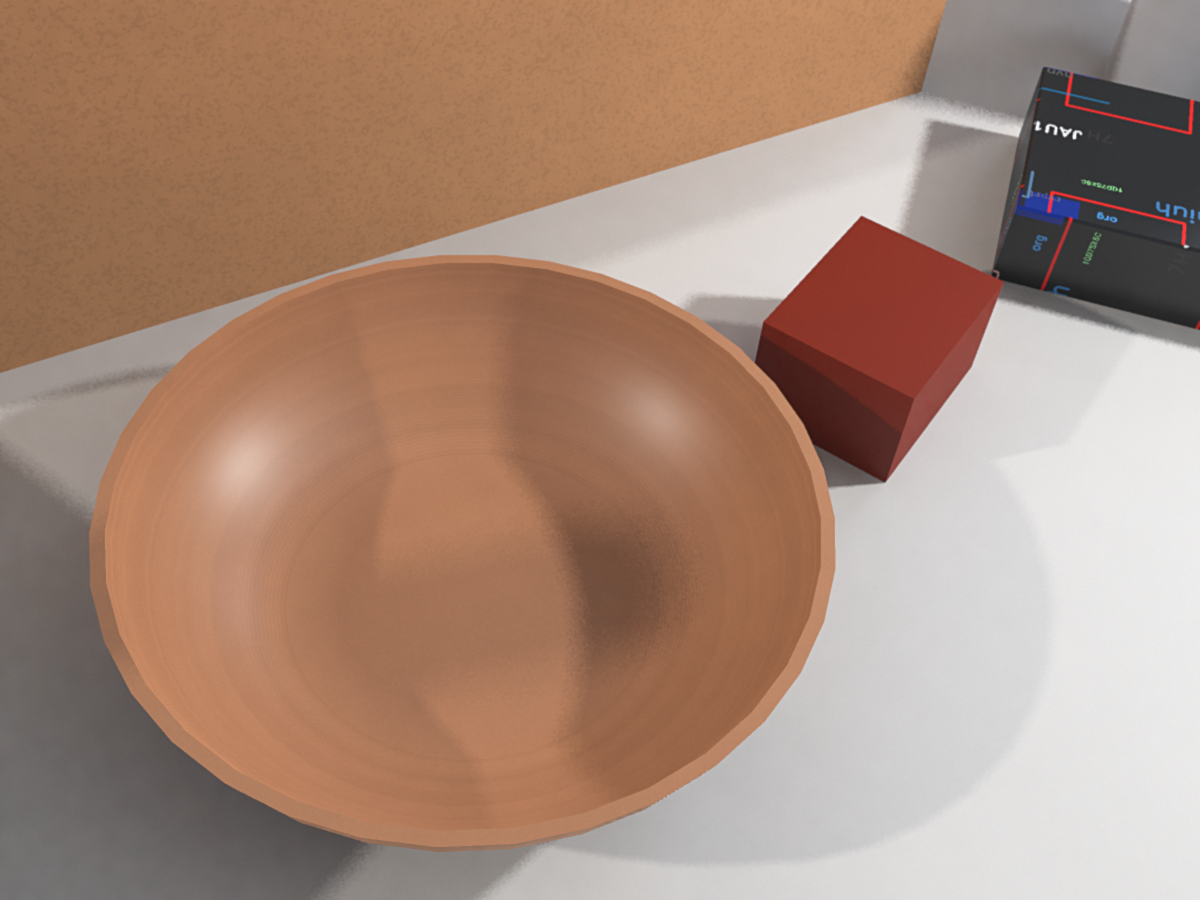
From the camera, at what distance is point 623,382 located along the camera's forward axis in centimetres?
33.9

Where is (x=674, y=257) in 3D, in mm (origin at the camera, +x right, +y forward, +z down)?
(22, 400, -56)

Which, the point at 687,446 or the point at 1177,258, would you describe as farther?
the point at 1177,258

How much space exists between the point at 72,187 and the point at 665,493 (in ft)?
0.52

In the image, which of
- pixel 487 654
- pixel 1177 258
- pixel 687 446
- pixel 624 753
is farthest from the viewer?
pixel 1177 258

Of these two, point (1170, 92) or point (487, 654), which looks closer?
point (487, 654)

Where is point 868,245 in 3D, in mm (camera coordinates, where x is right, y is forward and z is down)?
(70, 360, -53)

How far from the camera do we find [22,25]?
0.29m

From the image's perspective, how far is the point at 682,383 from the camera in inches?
13.05

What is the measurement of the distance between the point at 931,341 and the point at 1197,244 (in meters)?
0.09

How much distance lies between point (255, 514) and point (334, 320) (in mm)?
51

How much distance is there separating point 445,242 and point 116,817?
0.19 m

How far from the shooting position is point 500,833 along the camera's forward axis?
24.1 cm

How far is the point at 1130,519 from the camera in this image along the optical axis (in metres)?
0.35

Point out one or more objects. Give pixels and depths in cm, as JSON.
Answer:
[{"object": "block", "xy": [876, 343], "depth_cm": 33.7}]

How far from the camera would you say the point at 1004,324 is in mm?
390

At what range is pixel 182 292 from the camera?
1.201ft

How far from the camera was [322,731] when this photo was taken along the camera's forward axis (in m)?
0.29
